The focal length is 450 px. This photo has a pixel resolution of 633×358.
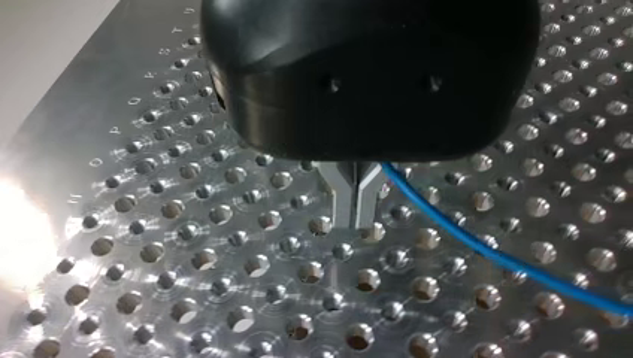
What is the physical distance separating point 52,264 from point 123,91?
0.097 meters

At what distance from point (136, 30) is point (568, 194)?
0.775ft

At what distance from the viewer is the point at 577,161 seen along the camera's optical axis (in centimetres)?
18.6

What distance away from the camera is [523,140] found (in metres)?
0.194

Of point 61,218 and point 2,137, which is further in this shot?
point 2,137

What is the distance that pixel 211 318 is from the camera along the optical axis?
0.153 metres

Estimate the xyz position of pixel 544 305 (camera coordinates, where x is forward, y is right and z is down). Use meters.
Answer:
(0.151, 0.074, 0.037)

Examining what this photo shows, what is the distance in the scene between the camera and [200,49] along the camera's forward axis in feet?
0.804

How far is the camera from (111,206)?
0.604 feet

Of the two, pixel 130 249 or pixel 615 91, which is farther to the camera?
pixel 615 91

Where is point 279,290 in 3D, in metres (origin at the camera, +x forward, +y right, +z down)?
(0.159, -0.015, 0.034)

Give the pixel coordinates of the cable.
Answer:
[484,249]

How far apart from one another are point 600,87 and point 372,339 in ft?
0.535

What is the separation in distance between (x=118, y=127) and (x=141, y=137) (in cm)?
1.4

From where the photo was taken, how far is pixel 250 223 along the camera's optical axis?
0.577ft

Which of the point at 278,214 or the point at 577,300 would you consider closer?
the point at 577,300

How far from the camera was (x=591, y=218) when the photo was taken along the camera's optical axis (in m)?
0.170

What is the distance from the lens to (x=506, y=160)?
18.8 centimetres
